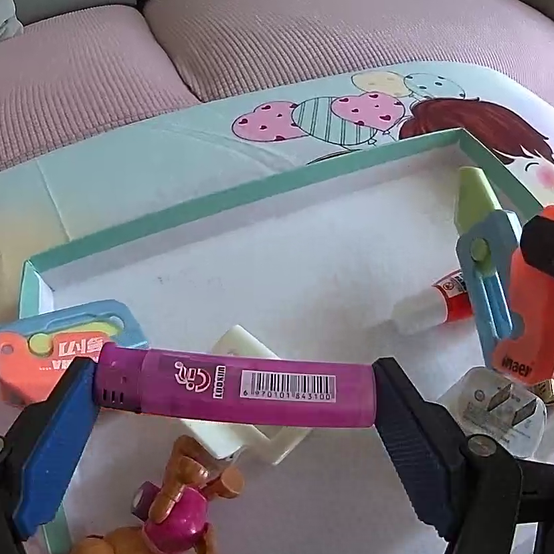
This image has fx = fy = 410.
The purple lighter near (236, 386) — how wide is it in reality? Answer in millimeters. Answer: Probably around 18 mm.
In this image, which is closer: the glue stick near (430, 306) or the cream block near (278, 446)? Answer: Pretty sure it's the cream block.
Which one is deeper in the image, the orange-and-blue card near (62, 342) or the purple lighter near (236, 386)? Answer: the orange-and-blue card
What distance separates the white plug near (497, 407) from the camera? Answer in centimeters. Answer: 12.0 cm, roughly.
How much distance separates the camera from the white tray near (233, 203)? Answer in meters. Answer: Depth: 0.225 m.
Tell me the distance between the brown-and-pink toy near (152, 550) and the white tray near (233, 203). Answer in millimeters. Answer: About 174 mm apart.
